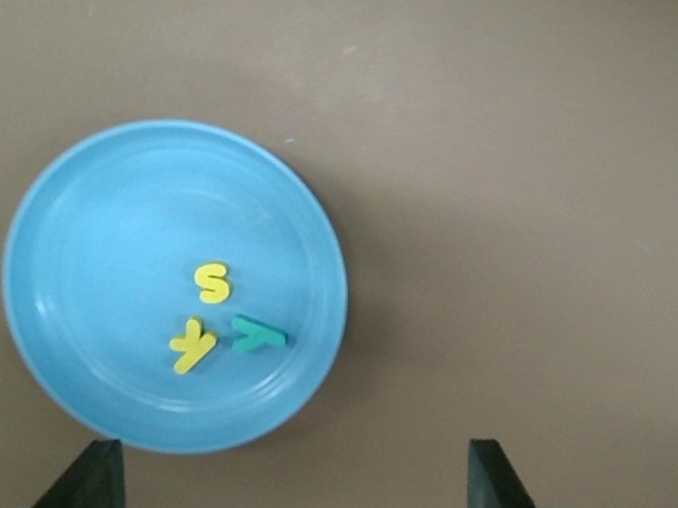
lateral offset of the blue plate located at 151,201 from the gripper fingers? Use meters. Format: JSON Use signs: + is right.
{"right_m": -0.098}

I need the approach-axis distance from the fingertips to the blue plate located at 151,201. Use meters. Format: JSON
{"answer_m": 0.185}

